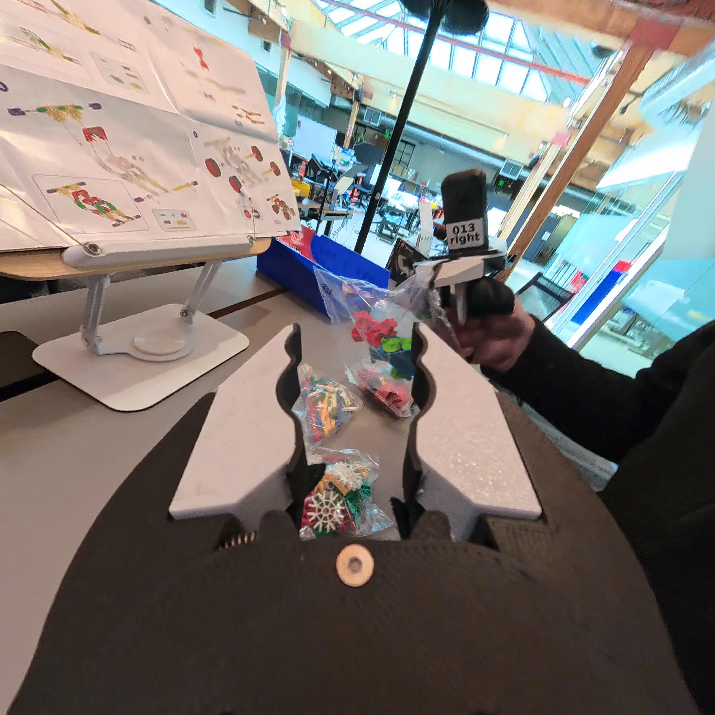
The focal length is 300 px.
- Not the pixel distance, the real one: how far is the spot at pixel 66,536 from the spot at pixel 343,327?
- 282 millimeters
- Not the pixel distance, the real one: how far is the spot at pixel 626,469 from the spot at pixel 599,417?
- 93 millimeters
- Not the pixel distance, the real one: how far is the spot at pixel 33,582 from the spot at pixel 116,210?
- 317 millimeters
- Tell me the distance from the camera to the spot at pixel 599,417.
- 376 millimeters
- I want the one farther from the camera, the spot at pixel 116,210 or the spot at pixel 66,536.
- the spot at pixel 116,210
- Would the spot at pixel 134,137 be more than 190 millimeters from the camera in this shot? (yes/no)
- yes
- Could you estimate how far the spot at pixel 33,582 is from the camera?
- 216 millimeters
